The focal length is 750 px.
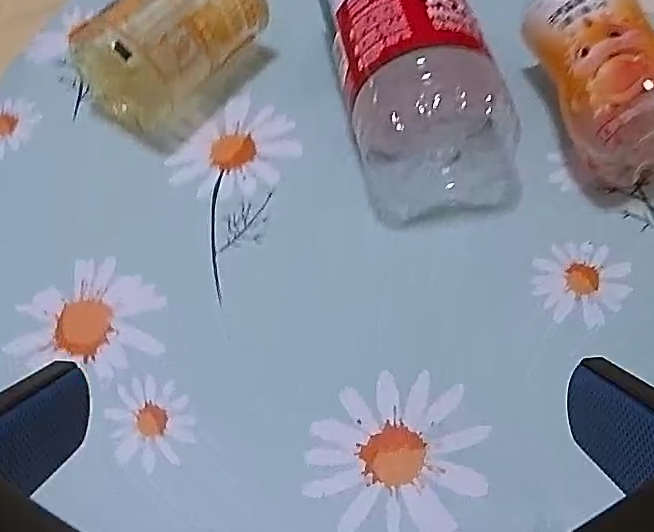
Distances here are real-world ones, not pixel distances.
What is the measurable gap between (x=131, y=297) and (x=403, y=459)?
0.412ft

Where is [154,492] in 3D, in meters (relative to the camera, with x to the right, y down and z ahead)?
(-0.061, 0.081, 0.253)

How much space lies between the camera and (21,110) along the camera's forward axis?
35.5 centimetres

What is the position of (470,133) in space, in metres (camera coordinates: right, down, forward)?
(0.054, -0.049, 0.272)

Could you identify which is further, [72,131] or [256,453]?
[72,131]

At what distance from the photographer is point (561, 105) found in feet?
0.970

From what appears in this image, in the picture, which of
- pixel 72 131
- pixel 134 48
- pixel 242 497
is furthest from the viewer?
pixel 72 131

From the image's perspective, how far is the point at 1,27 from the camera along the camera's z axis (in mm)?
668

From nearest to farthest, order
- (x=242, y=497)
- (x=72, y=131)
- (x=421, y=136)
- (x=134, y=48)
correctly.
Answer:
(x=242, y=497) < (x=421, y=136) < (x=134, y=48) < (x=72, y=131)

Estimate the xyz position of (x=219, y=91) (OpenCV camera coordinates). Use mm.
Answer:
(-52, -83, 349)

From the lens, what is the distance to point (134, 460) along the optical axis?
0.259 meters

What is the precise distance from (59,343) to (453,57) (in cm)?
19.0

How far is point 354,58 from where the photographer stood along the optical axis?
291 millimetres

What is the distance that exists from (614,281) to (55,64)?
0.296 meters

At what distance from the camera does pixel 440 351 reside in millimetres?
272

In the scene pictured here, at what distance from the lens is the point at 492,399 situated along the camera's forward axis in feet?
0.855

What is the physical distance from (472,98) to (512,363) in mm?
99

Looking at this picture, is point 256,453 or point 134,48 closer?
point 256,453

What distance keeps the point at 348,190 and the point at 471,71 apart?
7.5 cm

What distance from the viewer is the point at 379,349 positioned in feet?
0.901

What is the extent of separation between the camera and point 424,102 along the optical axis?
0.263 meters

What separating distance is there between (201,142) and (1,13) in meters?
0.487
